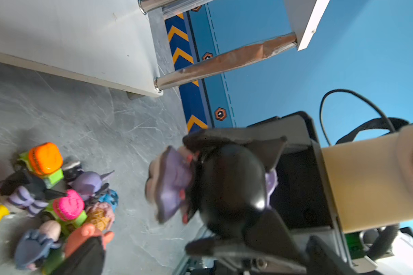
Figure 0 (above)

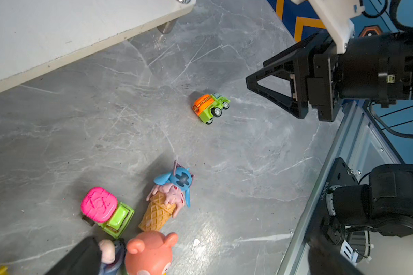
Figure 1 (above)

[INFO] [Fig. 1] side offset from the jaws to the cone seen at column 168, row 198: 1.4 inches left.
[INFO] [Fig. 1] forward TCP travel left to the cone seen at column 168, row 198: 4.7 inches.
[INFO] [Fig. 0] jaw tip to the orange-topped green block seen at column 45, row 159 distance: 8.7 inches.
